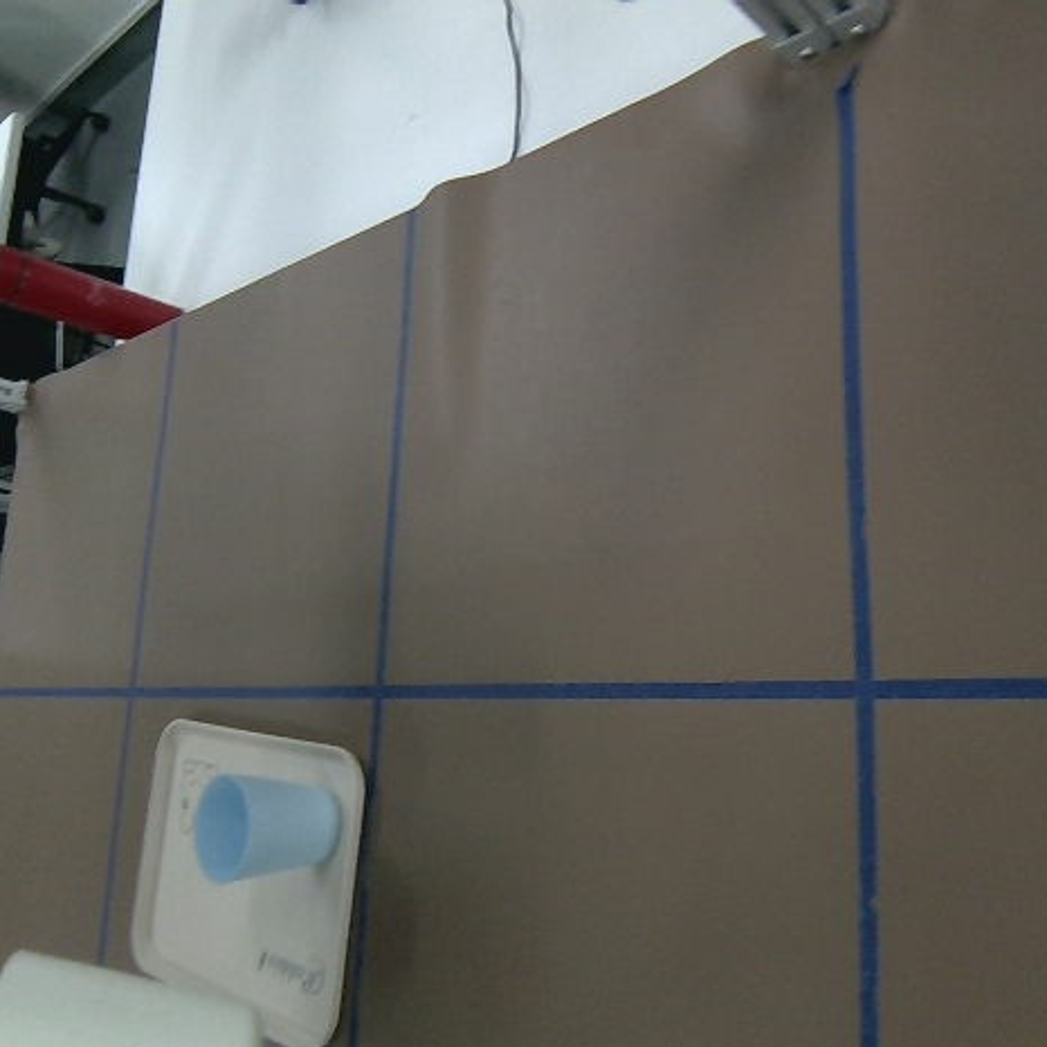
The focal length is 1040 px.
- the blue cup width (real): 63 mm
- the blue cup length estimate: 103 mm
